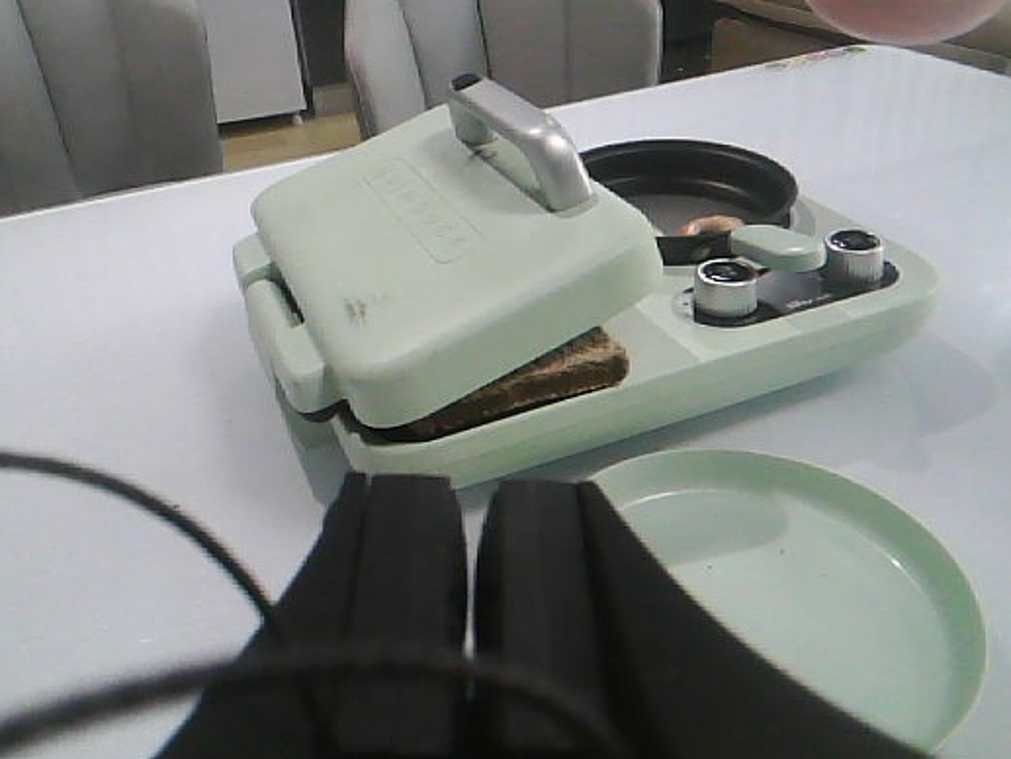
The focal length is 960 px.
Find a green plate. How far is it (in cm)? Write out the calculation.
Position in the image: (824, 576)
Opposite edges: (649, 455), (978, 684)
Apparent span = √((978 - 649)² + (684 - 455)²) = 401 px
Real span ≈ 16.7 cm
Distance = focal length × real span / apparent span = 960 × 16.7 / 401 = 40.0 cm
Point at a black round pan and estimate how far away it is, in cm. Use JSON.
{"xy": [675, 178], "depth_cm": 68.8}
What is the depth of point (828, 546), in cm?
43.6
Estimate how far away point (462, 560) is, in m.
0.104
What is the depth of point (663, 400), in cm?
48.0
